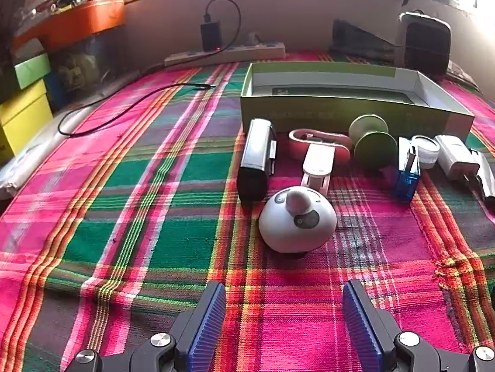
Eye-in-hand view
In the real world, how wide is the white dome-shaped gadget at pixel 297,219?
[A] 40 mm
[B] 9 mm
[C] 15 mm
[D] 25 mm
A
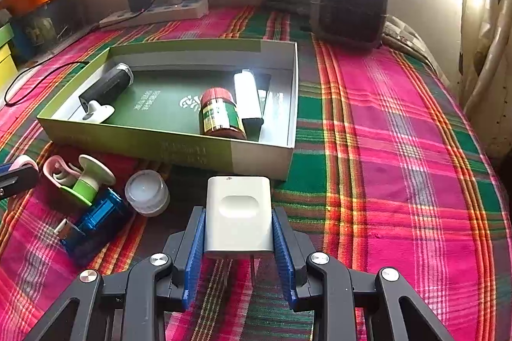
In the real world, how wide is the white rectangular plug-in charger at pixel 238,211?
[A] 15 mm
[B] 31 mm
B
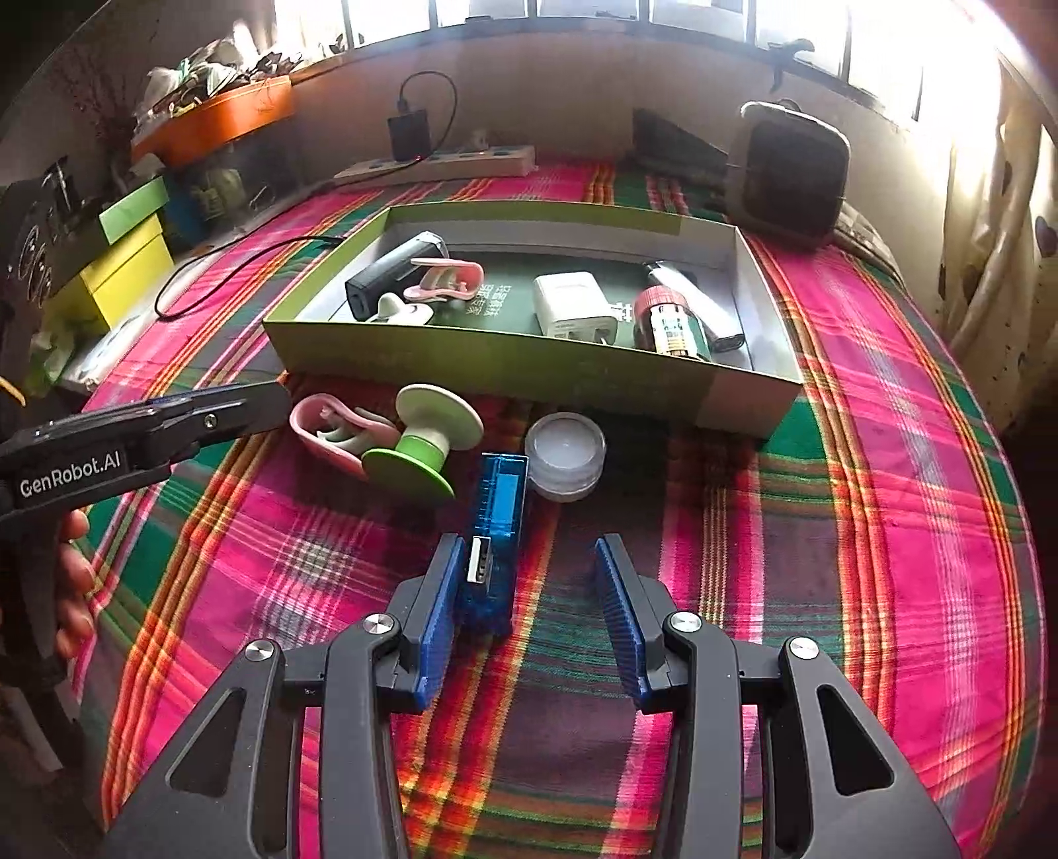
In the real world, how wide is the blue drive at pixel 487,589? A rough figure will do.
14 mm
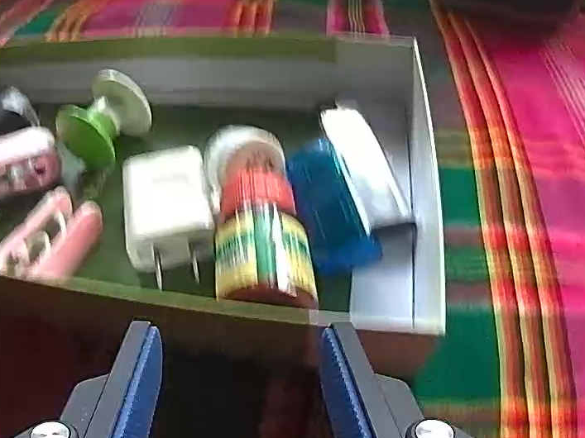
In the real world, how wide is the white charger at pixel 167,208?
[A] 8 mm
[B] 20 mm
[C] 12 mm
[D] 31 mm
D
